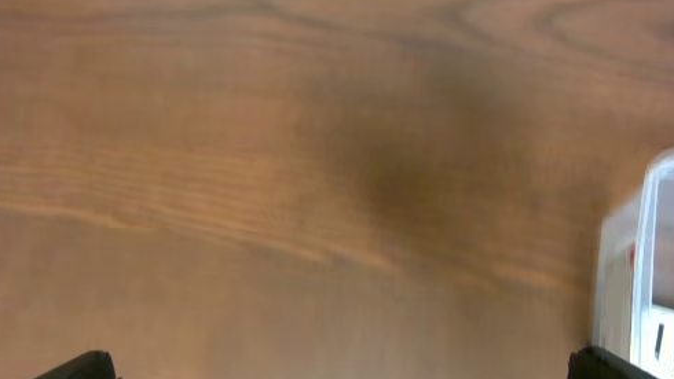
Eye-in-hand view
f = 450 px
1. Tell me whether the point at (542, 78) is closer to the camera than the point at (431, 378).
no
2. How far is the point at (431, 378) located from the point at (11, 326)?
35.0 centimeters
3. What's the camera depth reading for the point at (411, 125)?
39.1 centimeters
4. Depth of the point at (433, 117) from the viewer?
39.0 centimeters
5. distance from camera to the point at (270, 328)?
34.7 centimeters
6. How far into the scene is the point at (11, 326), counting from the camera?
37.6 centimeters
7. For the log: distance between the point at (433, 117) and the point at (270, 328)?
22.4 centimeters
